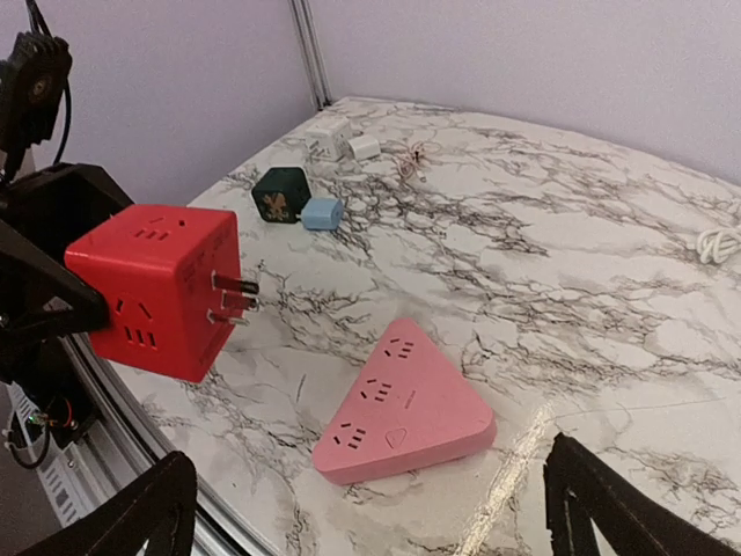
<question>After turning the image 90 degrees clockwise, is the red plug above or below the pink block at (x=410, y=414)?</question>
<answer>above</answer>
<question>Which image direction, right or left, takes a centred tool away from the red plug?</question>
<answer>right</answer>
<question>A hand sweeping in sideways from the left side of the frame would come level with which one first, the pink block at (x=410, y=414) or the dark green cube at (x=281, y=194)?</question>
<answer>the dark green cube</answer>
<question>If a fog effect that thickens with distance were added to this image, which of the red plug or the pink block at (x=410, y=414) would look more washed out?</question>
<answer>the pink block</answer>
